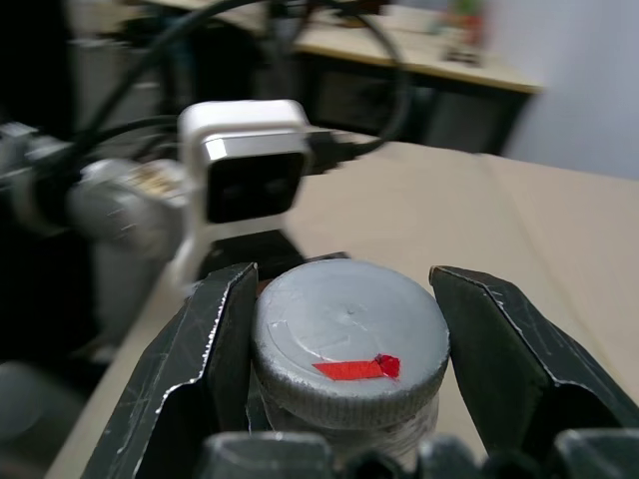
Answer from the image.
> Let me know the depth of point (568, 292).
38.7 centimetres
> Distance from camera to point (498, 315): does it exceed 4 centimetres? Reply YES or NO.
YES
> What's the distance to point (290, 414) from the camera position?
7.9 centimetres
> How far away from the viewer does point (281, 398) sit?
7.8 centimetres
